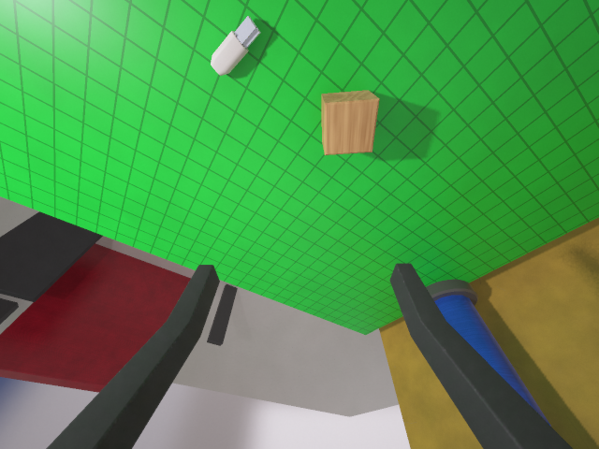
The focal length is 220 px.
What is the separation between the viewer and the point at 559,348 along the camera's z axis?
0.988 feet

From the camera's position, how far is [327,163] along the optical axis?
0.237 meters

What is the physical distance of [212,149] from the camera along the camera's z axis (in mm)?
229

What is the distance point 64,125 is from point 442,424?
645 mm

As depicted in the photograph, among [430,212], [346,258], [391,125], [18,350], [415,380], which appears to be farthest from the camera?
[18,350]

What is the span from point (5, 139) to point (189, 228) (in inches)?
7.50

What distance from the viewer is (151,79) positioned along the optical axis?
7.54 inches

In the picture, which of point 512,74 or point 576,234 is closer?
point 512,74

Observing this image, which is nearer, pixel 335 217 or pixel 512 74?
pixel 512 74

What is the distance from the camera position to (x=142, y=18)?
16.7cm

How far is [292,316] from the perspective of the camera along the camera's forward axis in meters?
2.148

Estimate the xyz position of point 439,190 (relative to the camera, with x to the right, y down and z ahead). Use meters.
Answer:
(0.161, -0.039, 0.256)

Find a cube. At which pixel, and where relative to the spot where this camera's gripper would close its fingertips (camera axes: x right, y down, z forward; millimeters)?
(348, 122), offset (36, -99, 82)

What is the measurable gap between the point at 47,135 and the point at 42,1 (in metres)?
0.115

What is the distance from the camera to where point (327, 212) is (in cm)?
27.9

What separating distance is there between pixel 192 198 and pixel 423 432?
0.528 m

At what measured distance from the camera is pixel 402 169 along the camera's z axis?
24.1 cm

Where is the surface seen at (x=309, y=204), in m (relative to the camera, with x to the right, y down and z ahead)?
(0.012, -0.024, 0.271)

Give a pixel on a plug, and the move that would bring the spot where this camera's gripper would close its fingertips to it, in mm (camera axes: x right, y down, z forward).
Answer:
(234, 47), offset (-51, -152, 77)
